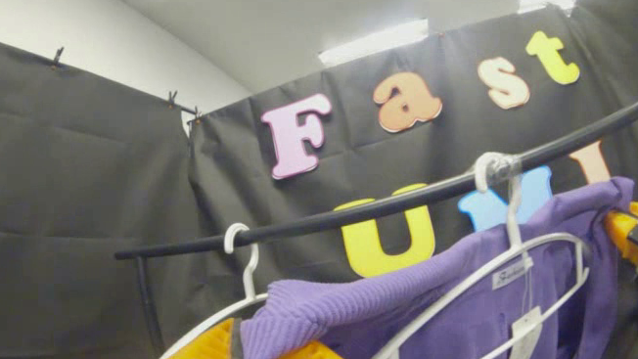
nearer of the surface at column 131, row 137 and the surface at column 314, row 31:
The surface at column 131, row 137
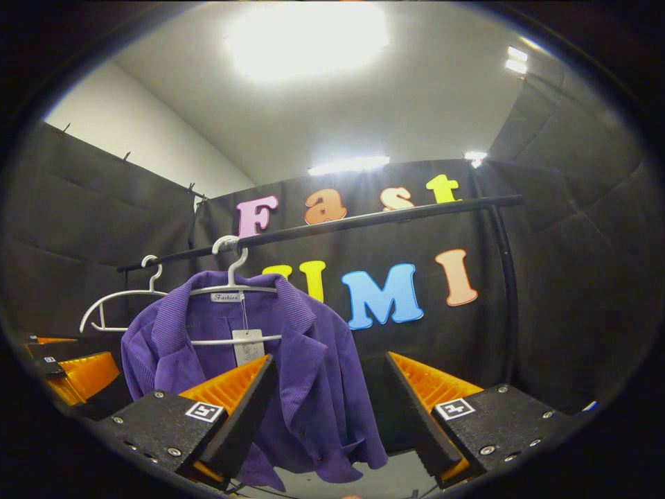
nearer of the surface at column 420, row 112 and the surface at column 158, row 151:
The surface at column 158, row 151
